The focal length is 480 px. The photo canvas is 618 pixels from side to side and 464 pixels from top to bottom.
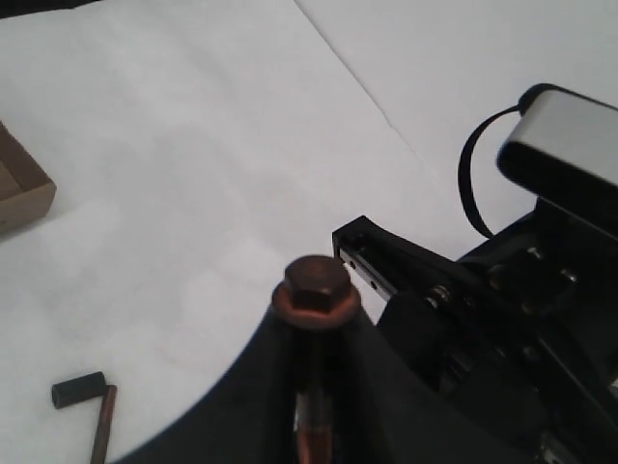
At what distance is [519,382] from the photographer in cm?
15.4

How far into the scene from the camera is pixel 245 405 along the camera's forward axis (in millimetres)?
73

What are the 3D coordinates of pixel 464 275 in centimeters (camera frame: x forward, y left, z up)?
(17.0, -5.5, -2.3)

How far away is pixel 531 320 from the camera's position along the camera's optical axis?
0.510 feet

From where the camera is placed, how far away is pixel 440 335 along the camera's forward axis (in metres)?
0.162

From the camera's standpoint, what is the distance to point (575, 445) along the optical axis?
0.142 meters

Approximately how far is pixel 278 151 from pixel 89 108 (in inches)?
8.35

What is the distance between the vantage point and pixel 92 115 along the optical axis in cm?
45.5

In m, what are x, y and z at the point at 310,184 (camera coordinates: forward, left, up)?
(0.585, -0.001, 0.033)

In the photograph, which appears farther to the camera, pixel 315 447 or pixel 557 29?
pixel 557 29

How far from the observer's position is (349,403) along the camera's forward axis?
0.294 ft

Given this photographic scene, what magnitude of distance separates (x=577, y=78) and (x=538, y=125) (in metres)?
0.512

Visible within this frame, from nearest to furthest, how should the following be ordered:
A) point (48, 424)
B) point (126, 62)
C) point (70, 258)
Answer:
point (48, 424)
point (70, 258)
point (126, 62)

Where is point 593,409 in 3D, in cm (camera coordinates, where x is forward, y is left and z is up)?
(14.4, -8.5, -5.9)

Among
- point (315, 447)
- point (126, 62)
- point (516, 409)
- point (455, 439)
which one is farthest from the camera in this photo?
point (126, 62)

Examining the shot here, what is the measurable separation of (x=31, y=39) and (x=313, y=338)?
18.94 inches

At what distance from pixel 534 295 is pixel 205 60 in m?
0.511

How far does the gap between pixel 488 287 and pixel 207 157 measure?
39.7 centimetres

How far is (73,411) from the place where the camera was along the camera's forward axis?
1.111 ft

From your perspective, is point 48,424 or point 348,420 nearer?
point 348,420

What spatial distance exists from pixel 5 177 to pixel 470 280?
36.7 cm

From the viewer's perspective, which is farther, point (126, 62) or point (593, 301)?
point (126, 62)

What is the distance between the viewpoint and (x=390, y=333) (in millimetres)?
163
